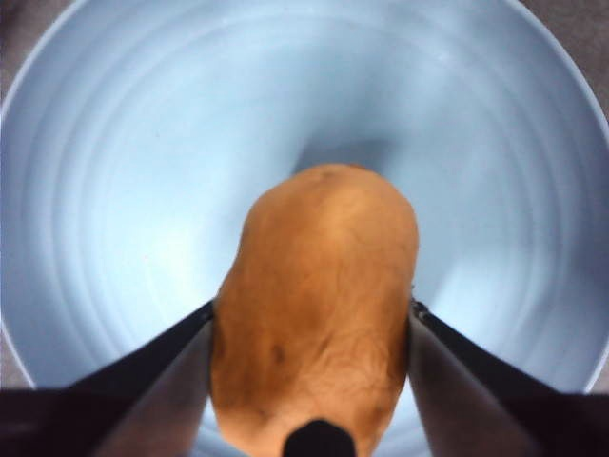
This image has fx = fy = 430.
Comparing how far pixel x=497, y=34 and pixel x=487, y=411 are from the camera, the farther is pixel x=497, y=34.
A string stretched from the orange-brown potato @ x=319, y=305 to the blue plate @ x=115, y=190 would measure 9.3 centimeters.
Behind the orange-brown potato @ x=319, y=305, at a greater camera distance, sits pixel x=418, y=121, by 3.9 centimeters.
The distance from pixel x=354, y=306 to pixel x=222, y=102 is 8.1 centimeters.
